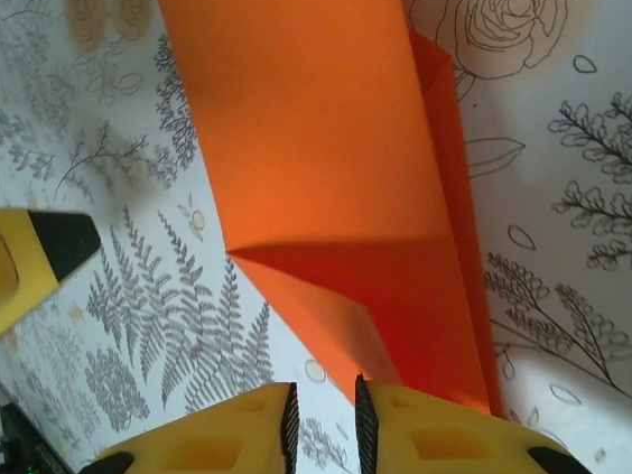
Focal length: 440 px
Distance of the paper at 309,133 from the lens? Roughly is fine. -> 12 cm
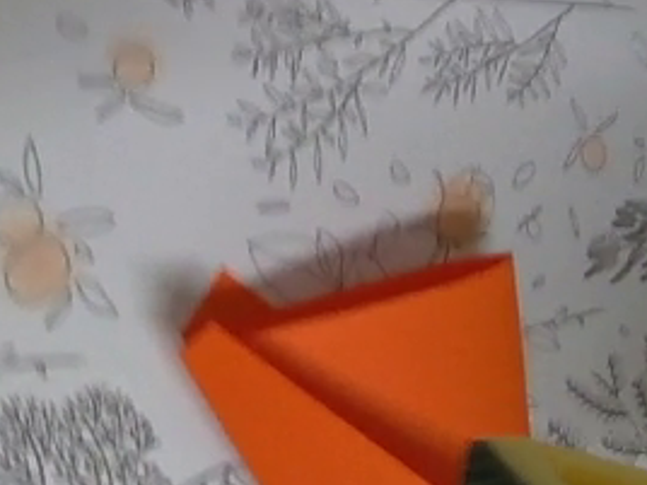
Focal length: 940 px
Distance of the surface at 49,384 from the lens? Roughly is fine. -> 17 cm
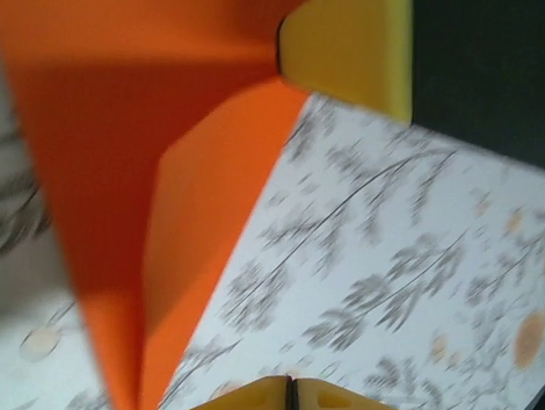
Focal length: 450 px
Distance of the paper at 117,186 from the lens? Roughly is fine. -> 12 cm
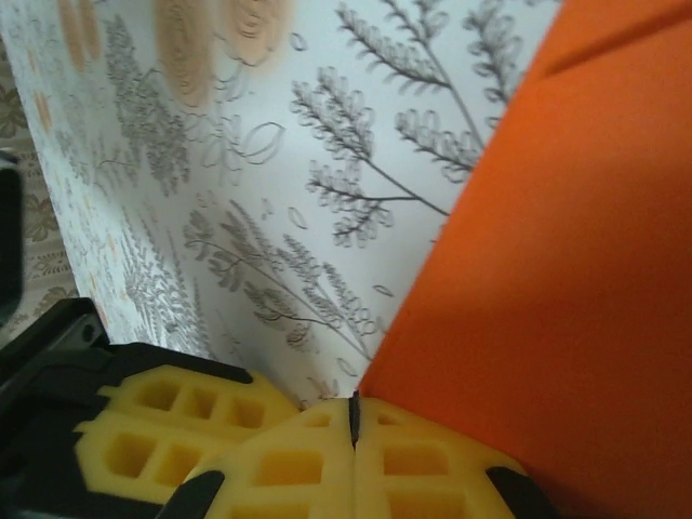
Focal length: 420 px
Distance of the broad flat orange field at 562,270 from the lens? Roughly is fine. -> 5 cm
